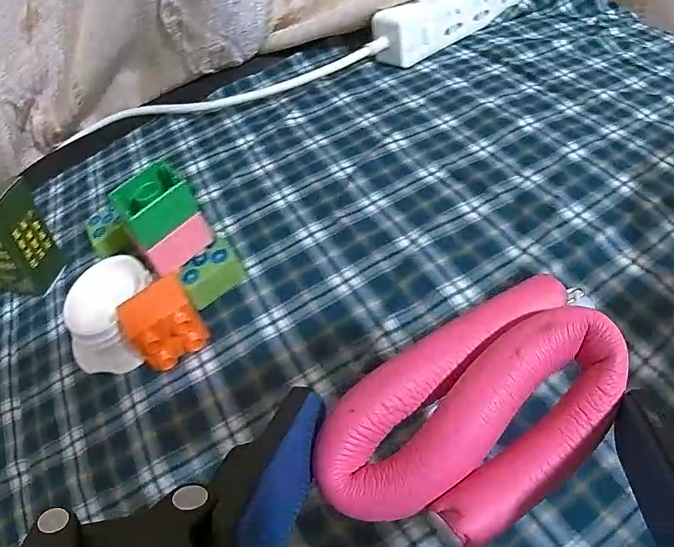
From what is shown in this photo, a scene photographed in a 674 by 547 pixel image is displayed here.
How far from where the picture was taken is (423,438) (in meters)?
0.10

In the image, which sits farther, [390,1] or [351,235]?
[390,1]

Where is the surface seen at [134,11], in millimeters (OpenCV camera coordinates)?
(-165, -189, 328)

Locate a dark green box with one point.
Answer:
[3,237]

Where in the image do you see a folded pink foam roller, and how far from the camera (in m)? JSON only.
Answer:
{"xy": [480, 410], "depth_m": 0.101}

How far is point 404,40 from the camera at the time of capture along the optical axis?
357 millimetres

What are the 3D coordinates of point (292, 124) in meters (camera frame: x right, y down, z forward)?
(-0.034, -0.102, 0.344)

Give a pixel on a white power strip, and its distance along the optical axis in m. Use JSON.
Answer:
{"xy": [450, 18], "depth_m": 0.379}

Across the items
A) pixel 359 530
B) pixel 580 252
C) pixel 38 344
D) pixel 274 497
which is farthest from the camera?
pixel 38 344

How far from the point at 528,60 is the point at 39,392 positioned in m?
0.40

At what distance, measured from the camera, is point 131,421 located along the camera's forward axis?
0.21 m

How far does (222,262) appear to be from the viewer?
9.49 inches

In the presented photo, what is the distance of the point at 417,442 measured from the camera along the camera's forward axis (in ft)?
0.34

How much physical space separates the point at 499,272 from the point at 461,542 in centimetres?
14.7

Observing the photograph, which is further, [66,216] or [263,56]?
[263,56]

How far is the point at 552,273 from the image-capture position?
0.21m

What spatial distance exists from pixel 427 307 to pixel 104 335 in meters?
0.15

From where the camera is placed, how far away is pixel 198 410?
204 mm

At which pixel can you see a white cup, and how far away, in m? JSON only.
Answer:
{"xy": [99, 311], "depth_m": 0.227}

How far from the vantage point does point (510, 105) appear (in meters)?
0.31

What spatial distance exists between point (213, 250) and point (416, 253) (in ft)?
0.33
